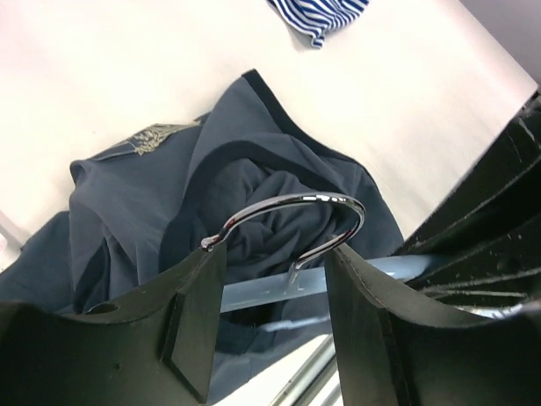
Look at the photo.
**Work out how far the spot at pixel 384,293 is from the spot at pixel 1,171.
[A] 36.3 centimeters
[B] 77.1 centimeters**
A

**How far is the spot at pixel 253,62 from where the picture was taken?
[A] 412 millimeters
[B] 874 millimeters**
A

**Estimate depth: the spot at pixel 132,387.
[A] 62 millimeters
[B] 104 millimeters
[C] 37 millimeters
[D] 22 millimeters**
A

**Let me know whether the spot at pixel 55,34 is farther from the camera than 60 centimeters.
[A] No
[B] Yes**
A

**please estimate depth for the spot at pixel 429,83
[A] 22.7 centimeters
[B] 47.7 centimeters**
B

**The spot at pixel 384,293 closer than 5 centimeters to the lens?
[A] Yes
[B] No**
B

